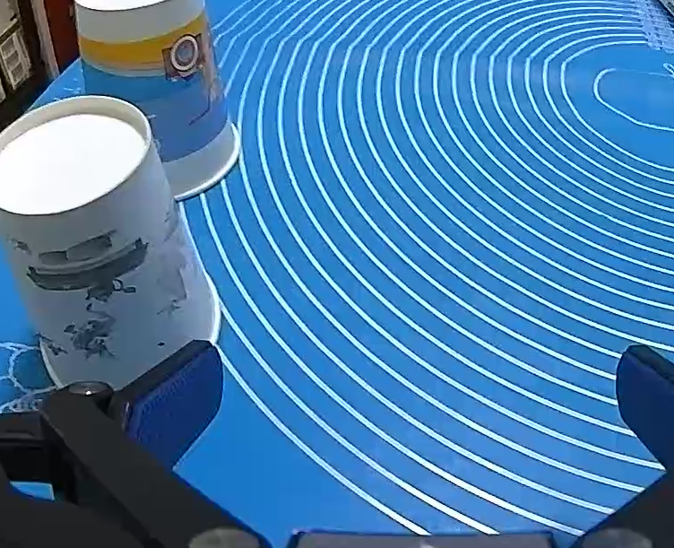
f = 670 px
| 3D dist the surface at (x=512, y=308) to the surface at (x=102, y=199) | 0.141 m |
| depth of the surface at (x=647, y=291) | 0.229 m |
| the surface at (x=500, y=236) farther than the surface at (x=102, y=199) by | 0.096 m |
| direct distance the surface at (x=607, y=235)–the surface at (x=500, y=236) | 0.044 m |
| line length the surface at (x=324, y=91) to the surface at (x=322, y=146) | 0.044 m |
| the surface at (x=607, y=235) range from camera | 0.250 m |
